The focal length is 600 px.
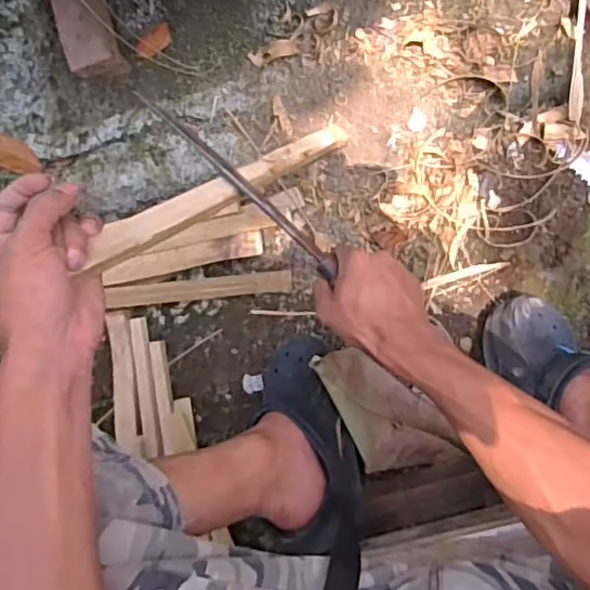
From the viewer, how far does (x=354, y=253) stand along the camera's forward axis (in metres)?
0.541

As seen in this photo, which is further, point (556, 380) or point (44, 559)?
point (556, 380)

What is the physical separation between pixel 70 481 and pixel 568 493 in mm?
303

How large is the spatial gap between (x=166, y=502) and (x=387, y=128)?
1.566ft

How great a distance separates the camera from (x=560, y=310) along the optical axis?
0.762 meters

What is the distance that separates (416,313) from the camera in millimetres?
524

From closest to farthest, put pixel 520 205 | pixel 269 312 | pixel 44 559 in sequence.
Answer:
pixel 44 559 → pixel 520 205 → pixel 269 312

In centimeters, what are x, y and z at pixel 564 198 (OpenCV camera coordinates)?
(34.8, -12.4, 73.6)

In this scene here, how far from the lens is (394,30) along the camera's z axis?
2.365 feet

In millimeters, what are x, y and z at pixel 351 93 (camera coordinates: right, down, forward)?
(74, -263, 747)

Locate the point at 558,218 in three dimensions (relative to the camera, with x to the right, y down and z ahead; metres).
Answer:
(0.340, -0.099, 0.744)

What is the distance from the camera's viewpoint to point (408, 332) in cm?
49.5

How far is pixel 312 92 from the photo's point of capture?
2.466 ft

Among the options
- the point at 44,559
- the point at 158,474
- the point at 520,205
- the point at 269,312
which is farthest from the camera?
the point at 269,312

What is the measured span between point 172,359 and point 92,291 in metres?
0.456

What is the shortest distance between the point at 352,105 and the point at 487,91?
0.175 m

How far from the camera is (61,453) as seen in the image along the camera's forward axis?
15.73 inches

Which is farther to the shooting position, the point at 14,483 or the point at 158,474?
the point at 158,474

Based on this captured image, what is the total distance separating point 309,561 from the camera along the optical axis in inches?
19.81

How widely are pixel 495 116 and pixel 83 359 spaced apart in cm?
56.3

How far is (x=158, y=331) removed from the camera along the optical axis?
88.3cm

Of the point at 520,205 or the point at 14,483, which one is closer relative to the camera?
the point at 14,483

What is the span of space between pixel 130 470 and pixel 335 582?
0.633 ft
